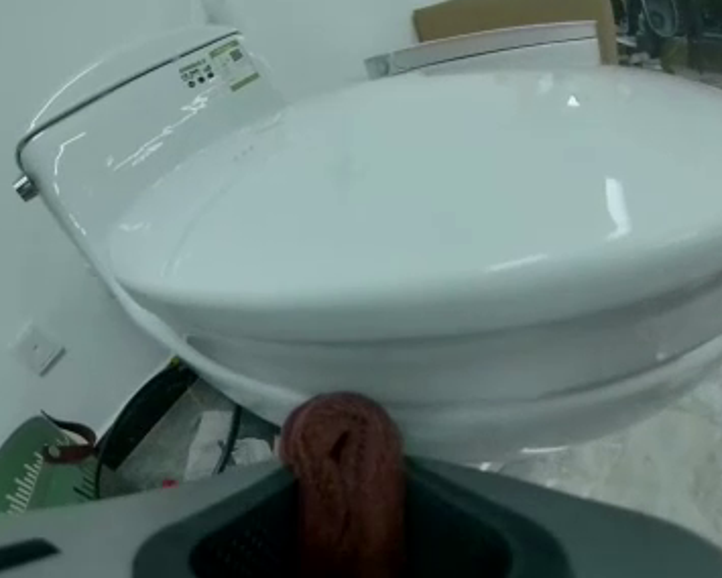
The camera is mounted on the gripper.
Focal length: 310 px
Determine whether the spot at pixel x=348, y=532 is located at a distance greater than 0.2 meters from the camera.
No
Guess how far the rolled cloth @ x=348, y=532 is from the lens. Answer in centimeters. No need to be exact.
8 centimeters
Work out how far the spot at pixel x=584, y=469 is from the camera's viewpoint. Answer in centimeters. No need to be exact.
34 centimeters
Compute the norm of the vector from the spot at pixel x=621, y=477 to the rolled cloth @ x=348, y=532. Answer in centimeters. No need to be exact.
47 centimeters
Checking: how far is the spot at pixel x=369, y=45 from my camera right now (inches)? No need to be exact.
40 inches
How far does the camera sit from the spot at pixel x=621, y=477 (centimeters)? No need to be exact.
31 centimeters
